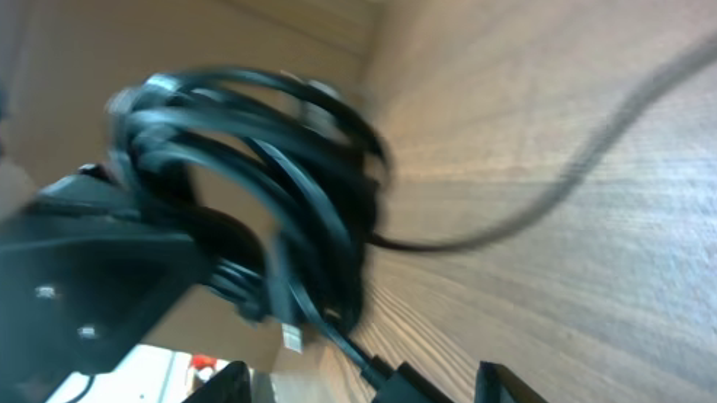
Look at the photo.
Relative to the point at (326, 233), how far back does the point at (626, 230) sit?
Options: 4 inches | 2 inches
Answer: 4 inches
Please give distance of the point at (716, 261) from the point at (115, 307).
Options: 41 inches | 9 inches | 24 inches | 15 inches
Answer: 9 inches
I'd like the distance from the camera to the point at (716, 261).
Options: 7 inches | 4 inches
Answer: 7 inches
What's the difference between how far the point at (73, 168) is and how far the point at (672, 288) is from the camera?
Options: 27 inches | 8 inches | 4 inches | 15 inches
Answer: 27 inches
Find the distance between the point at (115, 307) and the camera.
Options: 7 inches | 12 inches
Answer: 7 inches
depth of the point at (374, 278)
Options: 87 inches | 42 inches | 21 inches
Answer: 21 inches
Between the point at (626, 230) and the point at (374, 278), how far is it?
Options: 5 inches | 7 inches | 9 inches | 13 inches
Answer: 13 inches
